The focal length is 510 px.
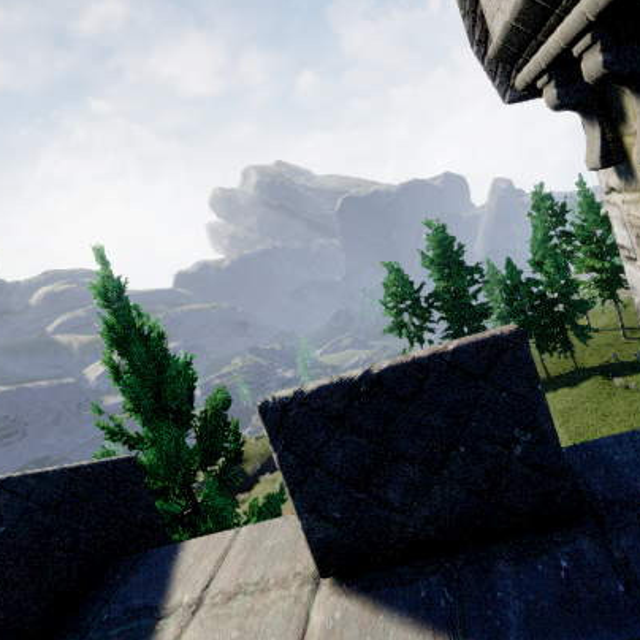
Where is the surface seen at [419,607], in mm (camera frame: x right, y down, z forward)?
(443, 1233, 2347)

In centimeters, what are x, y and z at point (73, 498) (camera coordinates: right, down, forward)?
(-159, 113, 361)

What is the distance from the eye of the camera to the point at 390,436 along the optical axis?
8.24ft

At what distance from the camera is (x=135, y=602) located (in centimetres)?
324

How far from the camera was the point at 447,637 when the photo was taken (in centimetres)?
215

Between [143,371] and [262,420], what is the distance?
7738 millimetres

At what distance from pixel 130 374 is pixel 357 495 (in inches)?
316

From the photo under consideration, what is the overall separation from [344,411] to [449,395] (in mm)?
508

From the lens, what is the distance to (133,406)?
9.86m

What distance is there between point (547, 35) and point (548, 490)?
9.86 ft

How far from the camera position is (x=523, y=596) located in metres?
2.18

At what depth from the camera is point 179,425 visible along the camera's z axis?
31.6 feet

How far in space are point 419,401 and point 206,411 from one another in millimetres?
8976

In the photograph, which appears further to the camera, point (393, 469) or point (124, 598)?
point (124, 598)

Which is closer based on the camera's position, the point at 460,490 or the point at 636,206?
the point at 460,490

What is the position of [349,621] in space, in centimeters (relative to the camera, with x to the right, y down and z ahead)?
(14, 132, 243)

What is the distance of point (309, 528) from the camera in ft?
8.93

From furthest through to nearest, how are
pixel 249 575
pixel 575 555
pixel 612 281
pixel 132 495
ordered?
pixel 612 281 → pixel 132 495 → pixel 249 575 → pixel 575 555

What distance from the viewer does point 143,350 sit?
32.6ft

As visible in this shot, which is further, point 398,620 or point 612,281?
point 612,281

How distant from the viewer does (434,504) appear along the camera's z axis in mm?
2555

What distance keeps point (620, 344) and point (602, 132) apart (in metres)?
41.0

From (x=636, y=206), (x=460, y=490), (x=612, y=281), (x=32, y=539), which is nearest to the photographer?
(x=460, y=490)
